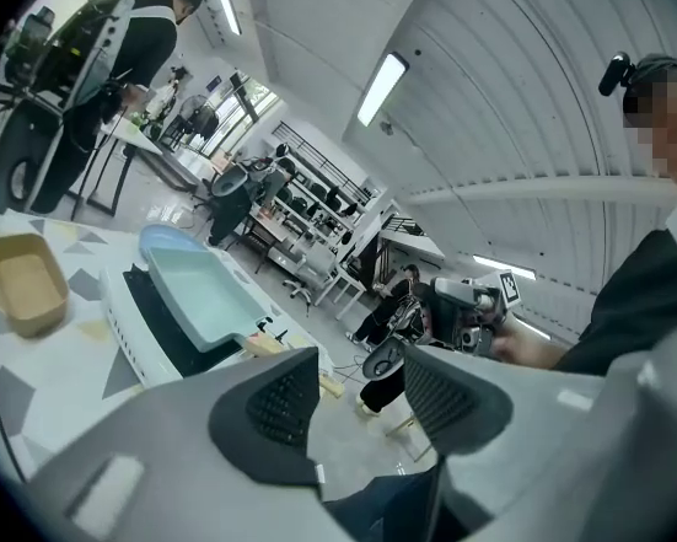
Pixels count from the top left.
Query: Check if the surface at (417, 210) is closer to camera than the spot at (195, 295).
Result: No
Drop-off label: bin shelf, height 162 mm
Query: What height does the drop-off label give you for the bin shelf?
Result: 162 mm
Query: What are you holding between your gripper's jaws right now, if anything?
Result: Nothing, the jaws are empty.
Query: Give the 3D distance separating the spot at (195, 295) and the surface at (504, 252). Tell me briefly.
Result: ~3.98 m
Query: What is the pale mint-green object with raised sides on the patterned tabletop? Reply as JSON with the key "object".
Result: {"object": "open rectangular tray"}
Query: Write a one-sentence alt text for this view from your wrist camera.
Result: A wide-angle view past two gripper jaws shows a patterned table with containers on it, in a white workshop where several people are around.
